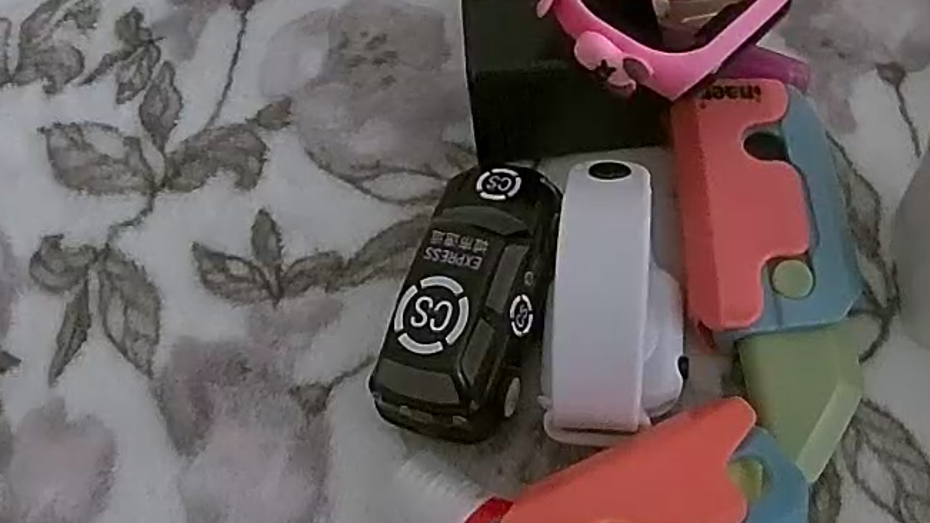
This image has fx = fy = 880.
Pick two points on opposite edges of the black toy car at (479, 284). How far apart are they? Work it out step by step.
Actual span ≈ 7.0 cm
Endpoints: (429, 436), (518, 169)
Apparent span = √((518 − 429)² + (436 − 169)²) = 281 px
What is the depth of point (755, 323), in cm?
18.7
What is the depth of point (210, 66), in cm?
27.9
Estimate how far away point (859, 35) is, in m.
0.24
